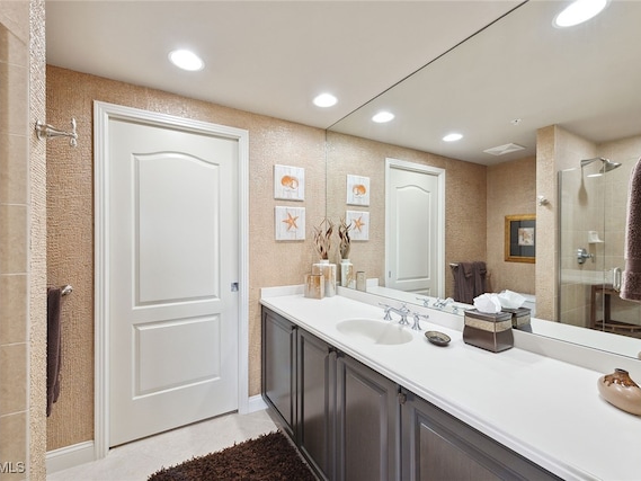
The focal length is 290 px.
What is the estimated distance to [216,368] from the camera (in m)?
2.07

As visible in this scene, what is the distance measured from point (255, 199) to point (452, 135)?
137cm

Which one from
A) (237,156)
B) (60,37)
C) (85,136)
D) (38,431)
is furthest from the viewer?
(237,156)

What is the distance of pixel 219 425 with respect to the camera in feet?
6.58

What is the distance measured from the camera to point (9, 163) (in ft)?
2.95

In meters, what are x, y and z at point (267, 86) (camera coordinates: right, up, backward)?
(-0.34, 0.98, -1.81)

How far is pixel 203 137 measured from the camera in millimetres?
2006

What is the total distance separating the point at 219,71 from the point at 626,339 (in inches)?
85.9

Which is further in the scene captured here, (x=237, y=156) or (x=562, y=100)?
(x=237, y=156)

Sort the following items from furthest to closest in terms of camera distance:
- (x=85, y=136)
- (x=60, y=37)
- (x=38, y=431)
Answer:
(x=85, y=136) > (x=60, y=37) > (x=38, y=431)

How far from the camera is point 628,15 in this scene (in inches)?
39.7

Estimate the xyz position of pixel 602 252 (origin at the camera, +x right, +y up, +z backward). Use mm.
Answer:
(993, -44, -1064)

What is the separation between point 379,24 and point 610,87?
89 centimetres

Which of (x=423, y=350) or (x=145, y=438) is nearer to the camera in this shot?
(x=423, y=350)

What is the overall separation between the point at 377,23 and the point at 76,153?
1.76 metres

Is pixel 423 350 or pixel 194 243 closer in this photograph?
pixel 423 350

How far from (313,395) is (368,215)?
131cm

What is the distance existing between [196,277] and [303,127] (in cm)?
148

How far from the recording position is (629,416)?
0.81m

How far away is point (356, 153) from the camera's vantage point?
2.29 meters

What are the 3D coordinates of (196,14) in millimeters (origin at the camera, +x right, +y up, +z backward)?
(-537, 977, -1217)

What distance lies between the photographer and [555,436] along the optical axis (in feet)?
2.31

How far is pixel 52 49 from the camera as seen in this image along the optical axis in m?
1.40
